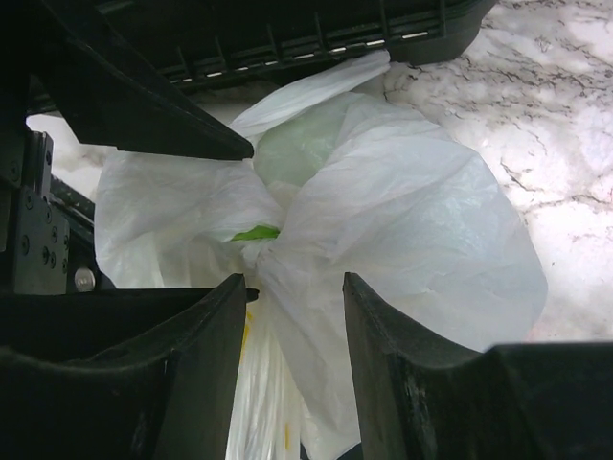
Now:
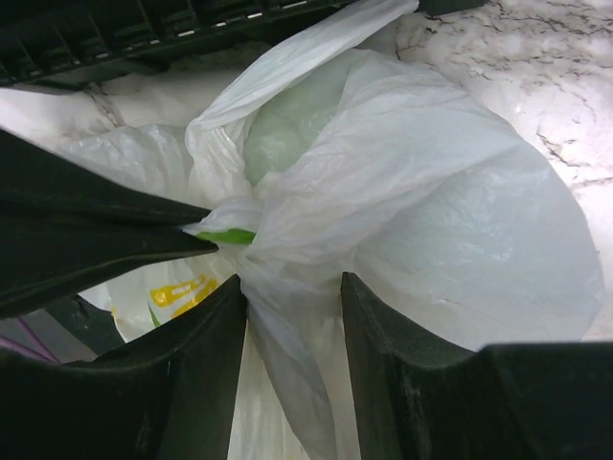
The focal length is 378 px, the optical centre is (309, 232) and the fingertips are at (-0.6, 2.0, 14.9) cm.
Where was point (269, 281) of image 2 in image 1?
[287, 270]
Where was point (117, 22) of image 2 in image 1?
[159, 63]
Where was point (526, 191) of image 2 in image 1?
[483, 202]
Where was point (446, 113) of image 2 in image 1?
[424, 140]
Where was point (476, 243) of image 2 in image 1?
[449, 244]
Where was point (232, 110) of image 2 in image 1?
[254, 126]
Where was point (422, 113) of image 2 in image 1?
[407, 140]
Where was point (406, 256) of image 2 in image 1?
[396, 253]
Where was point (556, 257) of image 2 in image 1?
[510, 258]
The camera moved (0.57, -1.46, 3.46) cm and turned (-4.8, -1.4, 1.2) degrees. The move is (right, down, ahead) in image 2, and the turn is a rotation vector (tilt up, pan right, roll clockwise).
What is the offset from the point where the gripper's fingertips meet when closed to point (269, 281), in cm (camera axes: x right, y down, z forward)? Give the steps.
Match in image 1: (287, 270)
Lens distortion: small
Without the rotation = (287, 270) rotated by (4.8, 1.4, -1.2) degrees = (297, 239)
Disparity in y = 239 - 281 = -42 px
Pixels from centre = 239 - 232 = 7 px
Depth = (focal length · move down - pixels from centre · move ahead) / disparity = (378 · (-1.46) - 7 · 3.46) / (-42) = (-551.88 - 24.22) / (-42) = -576.1 / (-42) = 13.7 cm
Right of the camera = (x - centre x) · depth / focal length = (269 - 309) · 13.7 / 378 = -1.4 cm
Down from the camera = (y - centre y) · depth / focal length = (281 - 232) · 13.7 / 378 = 1.8 cm
From the fingertips = (right, down, depth) - fingertips = (-1.4, 1.8, 13.7) - (-0.6, 2.0, 14.9) = (-0.8, -0.2, -1.2) cm
Would closing now pinch that exact spot? maybe
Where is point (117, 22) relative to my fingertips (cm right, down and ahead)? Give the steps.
Match in image 1: (159, 63)
Lens distortion: small
Without the rotation = (159, 63) rotated by (4.8, 1.4, -1.2) degrees = (160, 29)
Disparity in x = 160 - 117 = 43 px
Pixels from centre = 160 - 309 = -149 px
Depth = (focal length · move right - pixels from centre · move ahead) / disparity = (378 · 0.57 - (-149) · 3.46) / 43 = (215.46 - (-515.54)) / 43 = 731 / 43 = 17.0 cm
Right of the camera ≈ -8.8 cm
Down from the camera ≈ -9.6 cm
From the fingertips = (right, down, depth) - fingertips = (-8.8, -9.6, 17.0) - (-0.6, 2.0, 14.9) = (-8.2, -11.6, 2.1) cm
Would closing now pinch that exact spot? no
